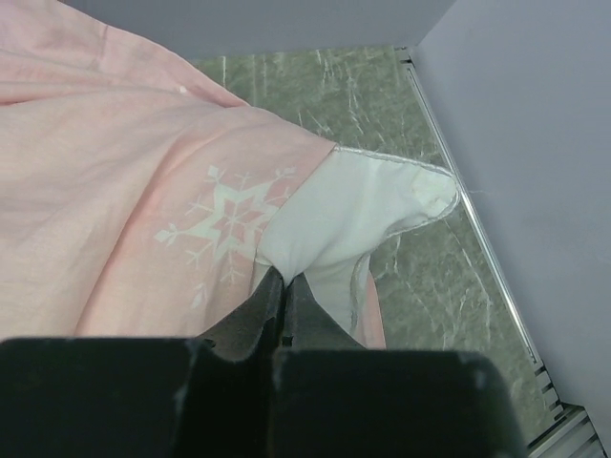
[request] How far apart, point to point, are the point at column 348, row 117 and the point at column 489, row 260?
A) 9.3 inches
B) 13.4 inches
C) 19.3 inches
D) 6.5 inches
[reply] B)
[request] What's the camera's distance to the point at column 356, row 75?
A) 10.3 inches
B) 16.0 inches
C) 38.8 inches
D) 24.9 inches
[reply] D)
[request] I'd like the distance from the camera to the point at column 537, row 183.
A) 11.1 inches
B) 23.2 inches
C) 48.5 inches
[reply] B)
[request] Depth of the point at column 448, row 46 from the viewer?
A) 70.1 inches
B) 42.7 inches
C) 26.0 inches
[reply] C)
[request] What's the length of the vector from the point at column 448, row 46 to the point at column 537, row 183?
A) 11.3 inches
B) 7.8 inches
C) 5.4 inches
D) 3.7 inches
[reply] A)
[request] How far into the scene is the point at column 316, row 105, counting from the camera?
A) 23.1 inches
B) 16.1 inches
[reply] A)
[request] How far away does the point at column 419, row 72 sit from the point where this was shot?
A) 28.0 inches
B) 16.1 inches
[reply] A)
